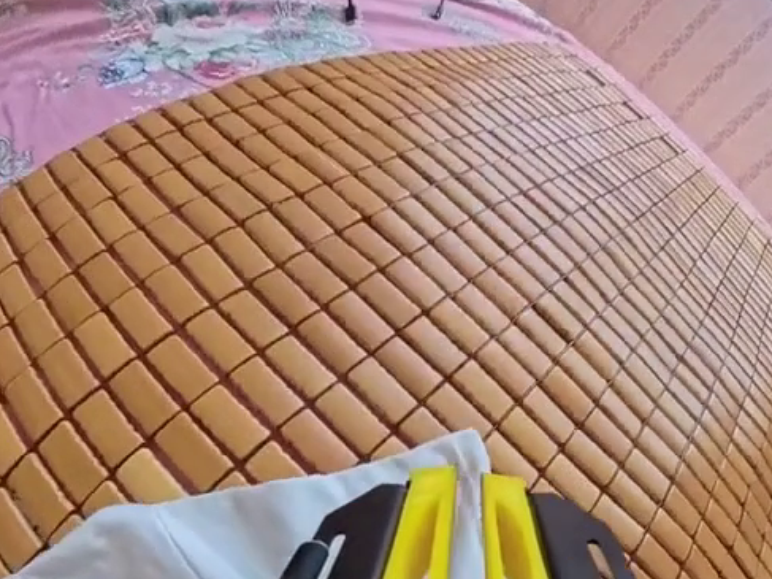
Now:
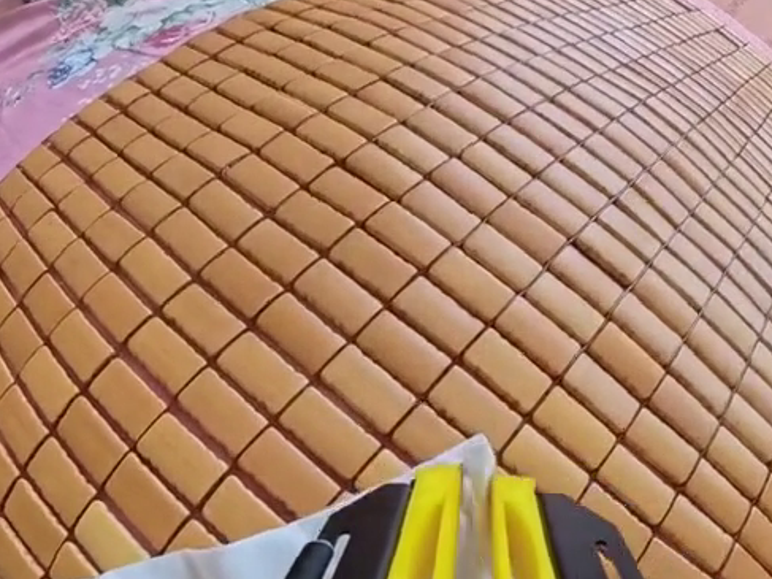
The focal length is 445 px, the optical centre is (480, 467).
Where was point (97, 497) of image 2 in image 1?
[145, 445]
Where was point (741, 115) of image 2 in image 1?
[669, 214]
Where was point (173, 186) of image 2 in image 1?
[229, 208]
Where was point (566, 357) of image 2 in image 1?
[525, 387]
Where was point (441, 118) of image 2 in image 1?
[442, 196]
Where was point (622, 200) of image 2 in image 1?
[570, 278]
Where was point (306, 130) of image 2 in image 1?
[340, 187]
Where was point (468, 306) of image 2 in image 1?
[453, 345]
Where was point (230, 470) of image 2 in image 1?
[273, 436]
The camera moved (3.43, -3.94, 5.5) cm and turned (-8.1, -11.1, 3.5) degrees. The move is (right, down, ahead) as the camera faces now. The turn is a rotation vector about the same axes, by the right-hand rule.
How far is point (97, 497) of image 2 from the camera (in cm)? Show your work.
In image 1: (145, 445)
Lens distortion: too large to triangulate
Estimated depth ≈ 13.6 cm
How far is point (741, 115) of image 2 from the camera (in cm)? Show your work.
In image 1: (669, 214)
Lens distortion: too large to triangulate
Estimated depth ≈ 29.7 cm
